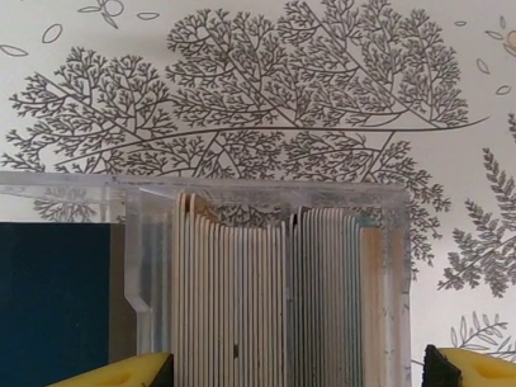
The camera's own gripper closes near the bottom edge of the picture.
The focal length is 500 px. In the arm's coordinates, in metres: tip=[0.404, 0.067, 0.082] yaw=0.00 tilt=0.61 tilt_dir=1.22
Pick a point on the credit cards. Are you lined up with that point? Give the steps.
Credit cards: pixel (256, 338)
Where the gripper would land, going straight down: (301, 371)
Error right in the picture ≈ -0.009 m
Error up in the picture ≈ 0.007 m
Picture right, in the arm's axes = (cos(yaw), sin(yaw)) = (cos(0.00), sin(0.00)) = (1.000, 0.000)
Picture up, in the arm's axes = (-sin(yaw), cos(yaw)) = (0.000, 1.000)
Move = error right * picture right + error up * picture up = -0.009 * (1.000, 0.000) + 0.007 * (0.000, 1.000) = (-0.009, 0.007) m
Goal = tip + move = (0.404, 0.067) + (-0.009, 0.007) = (0.395, 0.074) m
Length of the move = sqrt((-0.009)^2 + 0.007^2) = 0.011 m
Lined up (within 0.02 m)? 0.011 < 0.02, so yes
